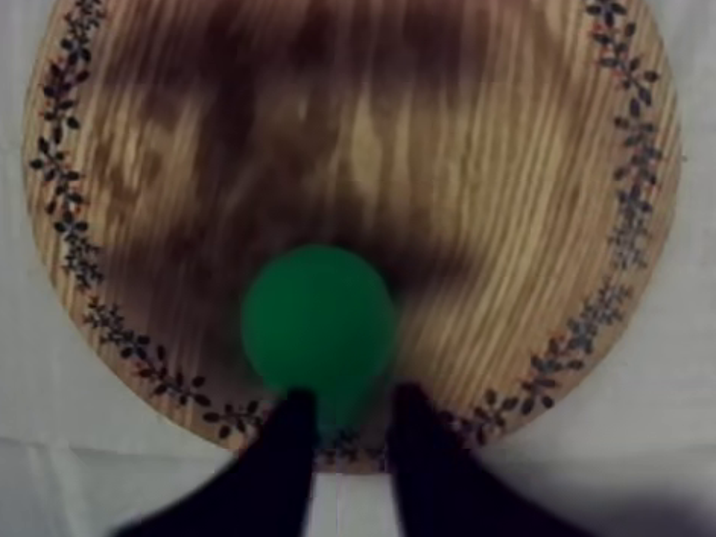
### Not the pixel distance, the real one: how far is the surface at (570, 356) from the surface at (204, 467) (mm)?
193mm.

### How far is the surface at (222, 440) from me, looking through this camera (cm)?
27.6cm.

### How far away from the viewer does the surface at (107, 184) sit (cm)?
25.4cm.

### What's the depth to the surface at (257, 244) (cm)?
26.1cm.

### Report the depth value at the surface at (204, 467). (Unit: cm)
29.3cm.

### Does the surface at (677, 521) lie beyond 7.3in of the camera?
Yes.

